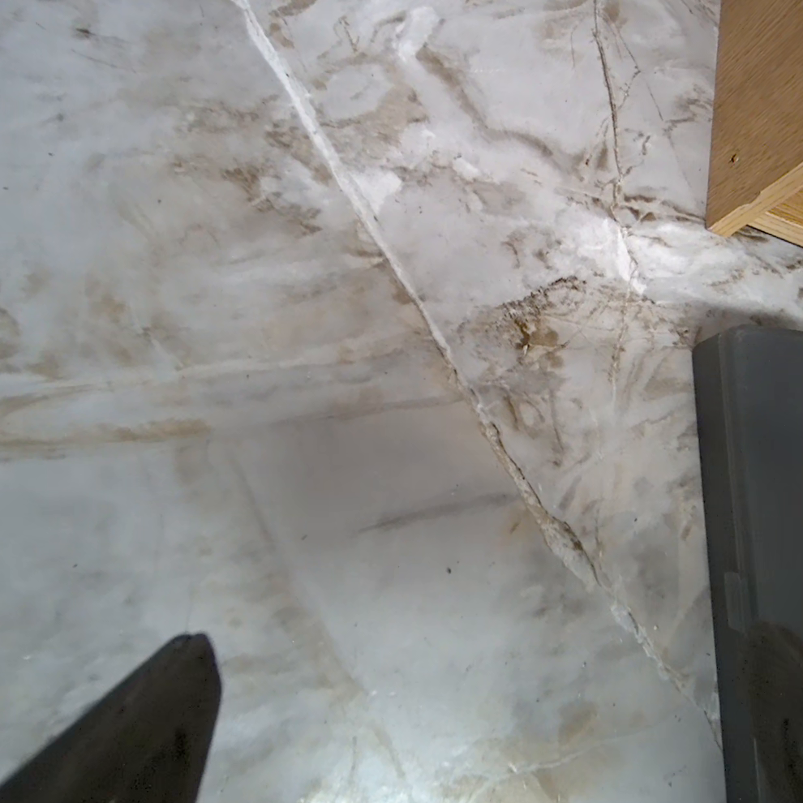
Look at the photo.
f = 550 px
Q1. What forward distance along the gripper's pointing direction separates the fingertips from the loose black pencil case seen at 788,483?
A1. Something like 0.100 m.

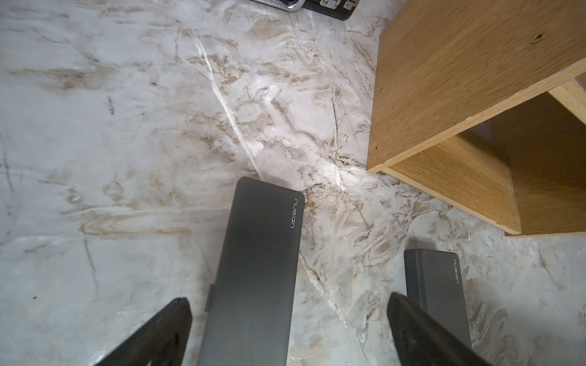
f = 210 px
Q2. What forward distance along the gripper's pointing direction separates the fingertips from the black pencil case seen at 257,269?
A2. Something like 0.063 m.

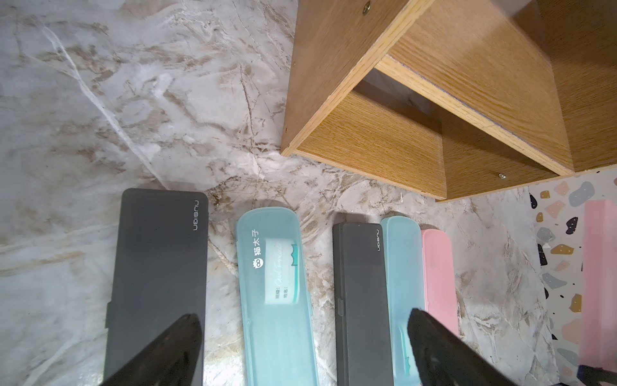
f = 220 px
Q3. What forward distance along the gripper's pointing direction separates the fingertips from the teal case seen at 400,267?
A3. Something like 0.179 m.

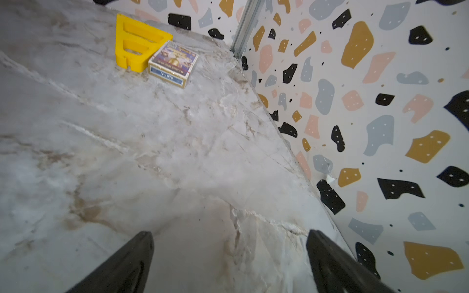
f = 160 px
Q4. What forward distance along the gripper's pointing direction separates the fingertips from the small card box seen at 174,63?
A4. Something like 0.233 m.

